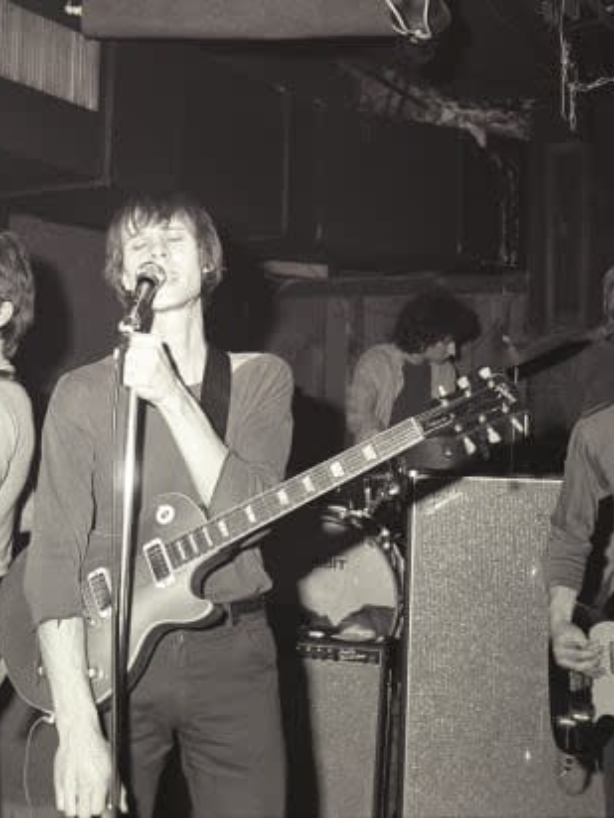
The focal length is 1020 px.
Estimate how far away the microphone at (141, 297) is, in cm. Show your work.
Edge pixels: (152, 262), (134, 331)
True size parallel to the image plane ≈ 13.6 cm
Apparent size = √((152 - 134)² + (331 - 262)²) = 71 px
Depth = focal length · true size / apparent size = 1020 · 13.6 / 71 = 195.4 cm
